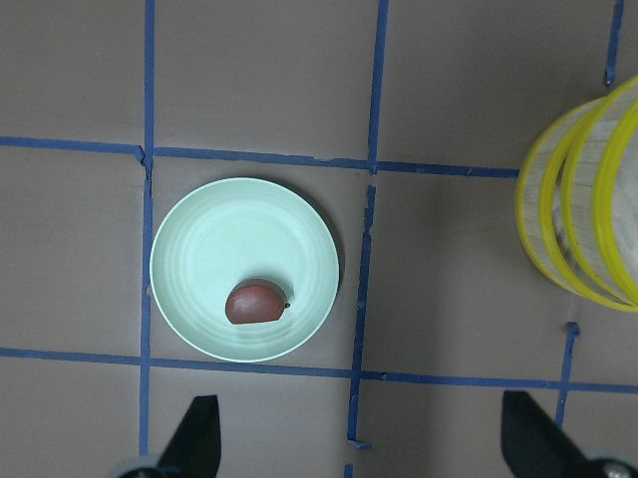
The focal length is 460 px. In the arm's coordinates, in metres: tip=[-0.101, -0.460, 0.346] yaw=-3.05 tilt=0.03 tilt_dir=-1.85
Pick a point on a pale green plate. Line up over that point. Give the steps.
Pale green plate: at (237, 229)
Where the gripper would land: (332, 266)
Error right in the image ≈ -0.104 m
Error up in the image ≈ 0.041 m
Image right, in the arm's axes = (cos(yaw), sin(yaw)) = (cos(-3.05), sin(-3.05)) = (-0.996, -0.091)
Image up, in the arm's axes = (-sin(yaw), cos(yaw)) = (0.091, -0.996)
Move = error right · image right + error up · image up = -0.104 · (-0.996, -0.091) + 0.041 · (0.091, -0.996) = (0.107, -0.031) m
Target = tip + move = (-0.101, -0.460) + (0.107, -0.031) = (0.006, -0.491) m
Length of the move = √(0.107² + (-0.031)²) = 0.111 m
Lined up before the move (within 0.02 m)? 0.111 ≥ 0.02, so no
